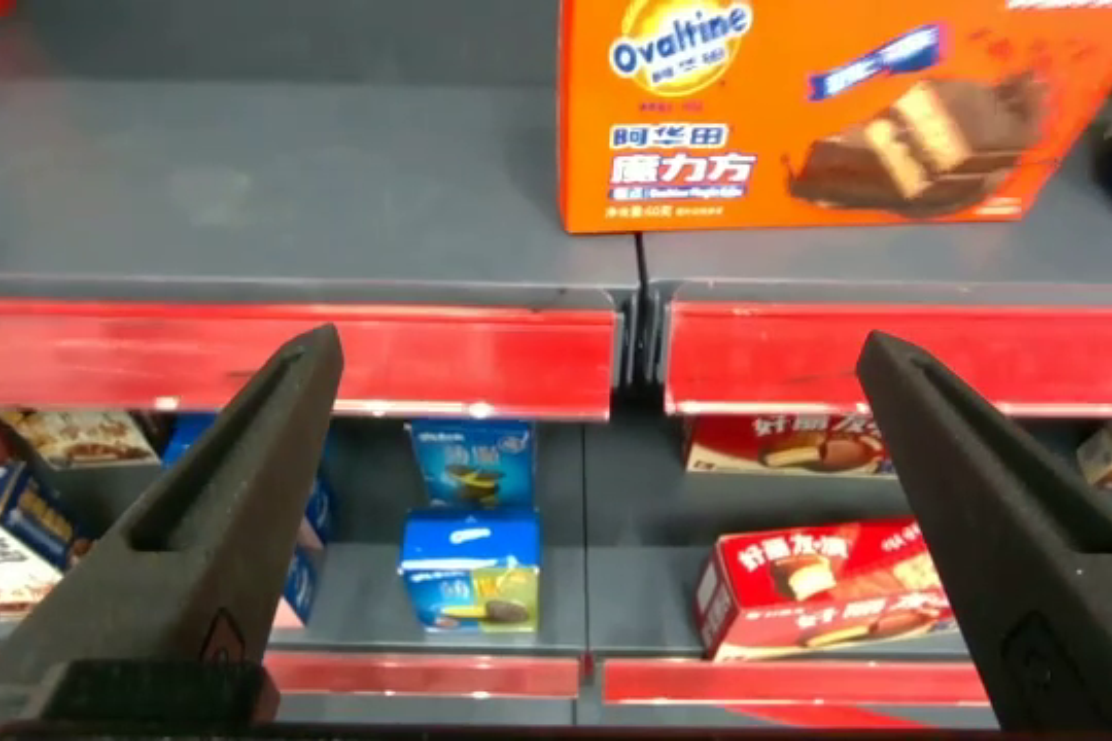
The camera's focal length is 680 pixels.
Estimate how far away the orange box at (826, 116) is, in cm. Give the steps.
Physical size ~ 17.9 cm
Edge pixels: (559, 116), (1092, 116)
Apparent size = 1092 - 559 = 533 px
Distance from the camera = focal length * physical size / apparent size = 680 * 17.9 / 533 = 22.8 cm
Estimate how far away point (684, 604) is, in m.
0.57
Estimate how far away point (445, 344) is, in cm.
23.6
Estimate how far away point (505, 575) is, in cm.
47.0
